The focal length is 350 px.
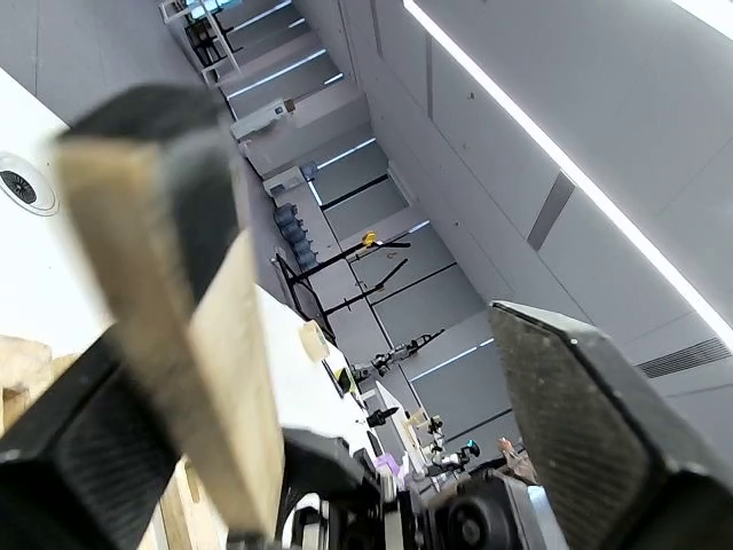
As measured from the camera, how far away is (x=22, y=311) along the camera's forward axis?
0.778ft

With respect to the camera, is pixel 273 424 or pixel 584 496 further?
pixel 273 424

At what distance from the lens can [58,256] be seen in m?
0.291

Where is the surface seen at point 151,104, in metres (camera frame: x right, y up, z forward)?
(-0.029, 0.026, 0.047)

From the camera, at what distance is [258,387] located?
0.082 m

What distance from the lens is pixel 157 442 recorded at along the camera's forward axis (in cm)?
6.4

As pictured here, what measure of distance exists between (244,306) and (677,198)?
7.533 ft

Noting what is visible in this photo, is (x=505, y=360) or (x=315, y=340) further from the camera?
(x=315, y=340)

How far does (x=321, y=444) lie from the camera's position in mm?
150

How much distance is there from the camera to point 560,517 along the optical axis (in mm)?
65

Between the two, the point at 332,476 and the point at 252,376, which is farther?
the point at 332,476

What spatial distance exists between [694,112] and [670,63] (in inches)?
9.25

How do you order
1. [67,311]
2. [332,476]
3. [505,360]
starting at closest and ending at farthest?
[505,360]
[332,476]
[67,311]

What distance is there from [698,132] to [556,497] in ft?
6.956

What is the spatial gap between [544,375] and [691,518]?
0.029 meters

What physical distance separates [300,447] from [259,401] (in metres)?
0.070

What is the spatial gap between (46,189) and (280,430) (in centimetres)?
35.2

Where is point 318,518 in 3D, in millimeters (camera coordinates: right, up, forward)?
(-23, -109, 168)

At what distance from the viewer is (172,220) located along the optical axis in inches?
1.71

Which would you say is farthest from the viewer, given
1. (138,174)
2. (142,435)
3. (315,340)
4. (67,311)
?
(315,340)

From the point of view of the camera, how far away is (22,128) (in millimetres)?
311

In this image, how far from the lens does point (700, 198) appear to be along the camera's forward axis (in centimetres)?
159.6

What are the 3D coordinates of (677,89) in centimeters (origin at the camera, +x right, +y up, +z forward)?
(134.6, 87.6, 147.9)
